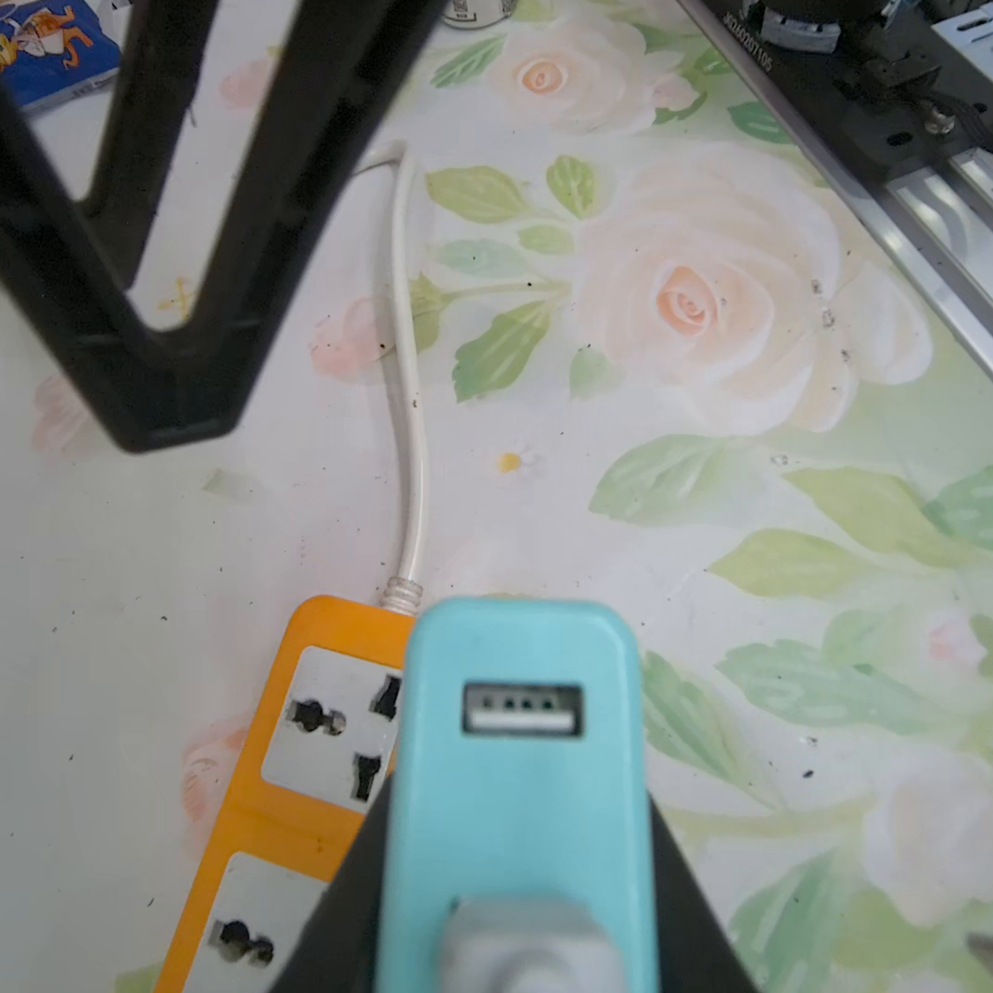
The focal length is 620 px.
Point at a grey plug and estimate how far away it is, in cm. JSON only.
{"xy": [531, 963], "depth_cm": 5.3}
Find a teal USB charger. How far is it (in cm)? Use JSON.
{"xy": [515, 779], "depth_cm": 6.4}
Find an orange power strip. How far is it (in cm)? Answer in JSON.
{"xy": [308, 750], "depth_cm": 17.0}
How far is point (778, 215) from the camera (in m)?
0.267
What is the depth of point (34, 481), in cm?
25.8
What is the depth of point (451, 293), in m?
0.271
